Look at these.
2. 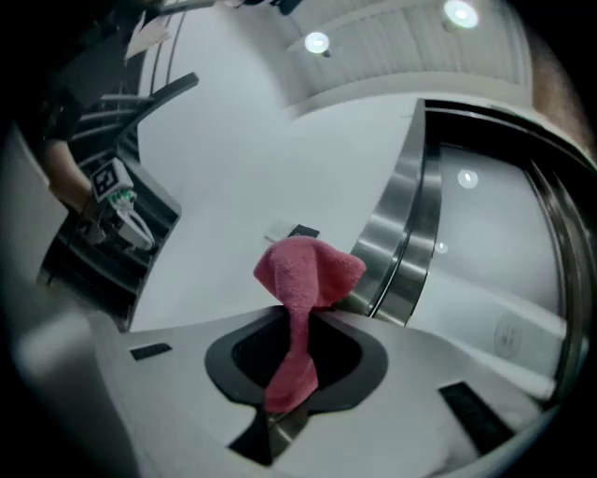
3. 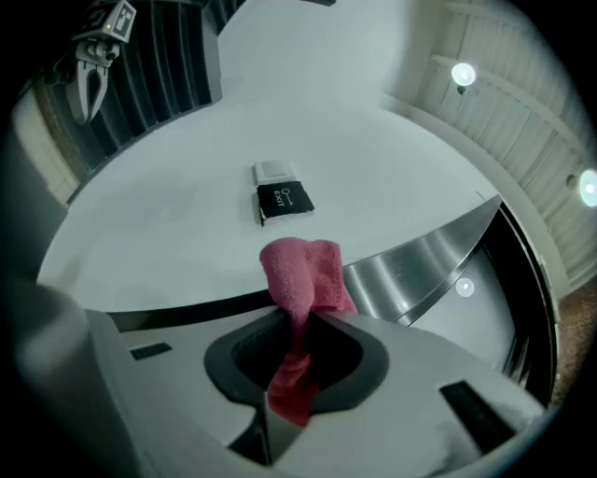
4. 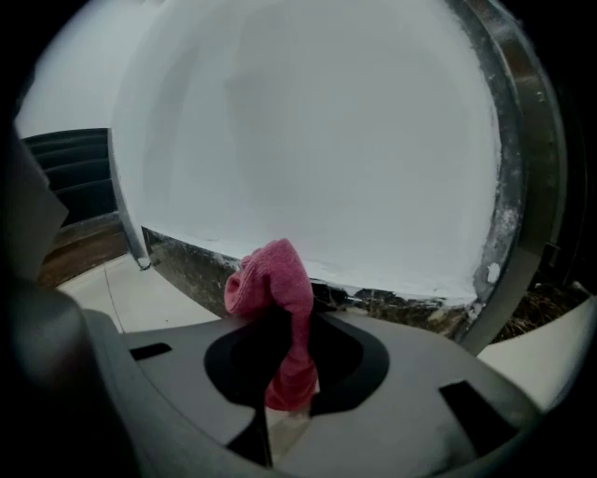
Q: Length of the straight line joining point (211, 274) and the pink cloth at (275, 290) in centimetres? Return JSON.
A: {"answer_cm": 12}
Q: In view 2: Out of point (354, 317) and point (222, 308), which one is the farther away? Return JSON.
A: {"answer": "point (222, 308)"}
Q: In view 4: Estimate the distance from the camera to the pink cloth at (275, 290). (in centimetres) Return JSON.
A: {"answer_cm": 9}
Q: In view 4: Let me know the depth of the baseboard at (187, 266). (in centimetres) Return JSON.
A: {"answer_cm": 18}
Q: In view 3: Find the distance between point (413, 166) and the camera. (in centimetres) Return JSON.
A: {"answer_cm": 34}
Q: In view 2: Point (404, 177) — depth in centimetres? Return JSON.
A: {"answer_cm": 30}
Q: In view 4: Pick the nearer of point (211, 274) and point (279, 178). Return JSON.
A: {"answer": "point (279, 178)"}
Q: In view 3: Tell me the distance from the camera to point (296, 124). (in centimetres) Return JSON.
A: {"answer_cm": 45}
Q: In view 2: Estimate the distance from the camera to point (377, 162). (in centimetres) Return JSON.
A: {"answer_cm": 41}
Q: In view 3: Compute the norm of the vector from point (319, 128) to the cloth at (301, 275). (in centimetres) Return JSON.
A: {"answer_cm": 54}
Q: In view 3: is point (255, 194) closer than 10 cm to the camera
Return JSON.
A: {"answer": false}
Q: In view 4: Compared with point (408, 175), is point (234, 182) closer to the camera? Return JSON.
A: {"answer": false}
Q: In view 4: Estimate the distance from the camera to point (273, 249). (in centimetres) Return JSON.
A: {"answer_cm": 10}
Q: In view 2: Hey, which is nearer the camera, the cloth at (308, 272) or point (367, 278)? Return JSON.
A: {"answer": "cloth at (308, 272)"}
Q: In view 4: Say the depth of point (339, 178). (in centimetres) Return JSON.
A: {"answer_cm": 11}
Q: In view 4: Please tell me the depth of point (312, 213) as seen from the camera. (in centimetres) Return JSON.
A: {"answer_cm": 12}
